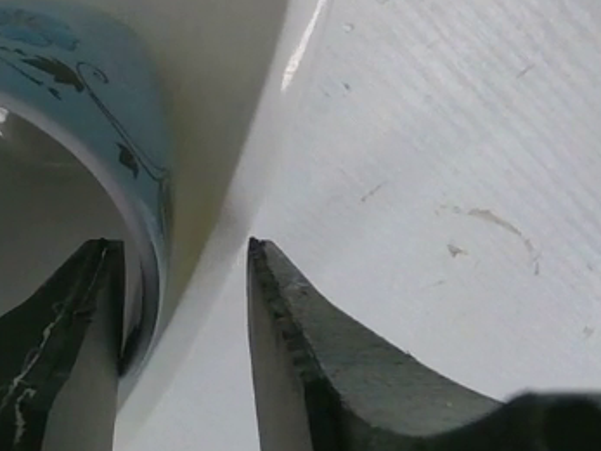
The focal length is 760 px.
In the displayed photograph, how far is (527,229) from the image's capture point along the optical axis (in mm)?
260

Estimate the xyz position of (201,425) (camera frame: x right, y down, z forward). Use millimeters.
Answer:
(-39, 78, 298)

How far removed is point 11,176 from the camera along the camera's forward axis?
0.218 metres

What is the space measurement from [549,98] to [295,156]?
0.078m

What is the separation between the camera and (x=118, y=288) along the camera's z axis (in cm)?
12.9

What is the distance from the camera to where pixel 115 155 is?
124 millimetres

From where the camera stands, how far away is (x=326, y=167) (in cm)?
24.3

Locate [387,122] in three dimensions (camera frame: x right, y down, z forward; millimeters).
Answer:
(26, -32, 237)

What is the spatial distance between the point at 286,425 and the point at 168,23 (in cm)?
14.5

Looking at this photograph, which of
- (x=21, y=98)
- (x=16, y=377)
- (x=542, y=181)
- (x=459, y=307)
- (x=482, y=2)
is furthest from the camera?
(x=459, y=307)

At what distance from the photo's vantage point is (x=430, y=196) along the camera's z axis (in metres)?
0.251

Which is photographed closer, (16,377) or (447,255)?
(16,377)

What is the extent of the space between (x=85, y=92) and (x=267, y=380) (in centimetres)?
6.0

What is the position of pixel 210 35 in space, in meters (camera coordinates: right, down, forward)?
(-0.026, -0.054, 0.212)

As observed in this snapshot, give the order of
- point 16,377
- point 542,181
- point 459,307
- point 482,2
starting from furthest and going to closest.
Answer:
point 459,307, point 542,181, point 482,2, point 16,377

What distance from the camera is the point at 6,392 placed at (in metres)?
0.073

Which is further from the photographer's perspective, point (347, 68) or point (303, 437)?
point (347, 68)

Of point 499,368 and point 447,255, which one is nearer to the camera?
point 447,255

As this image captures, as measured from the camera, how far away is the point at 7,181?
216mm

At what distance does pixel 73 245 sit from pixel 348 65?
0.096 m

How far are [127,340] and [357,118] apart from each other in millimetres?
122

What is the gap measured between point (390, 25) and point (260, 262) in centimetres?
11.6

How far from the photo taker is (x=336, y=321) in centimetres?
10.1
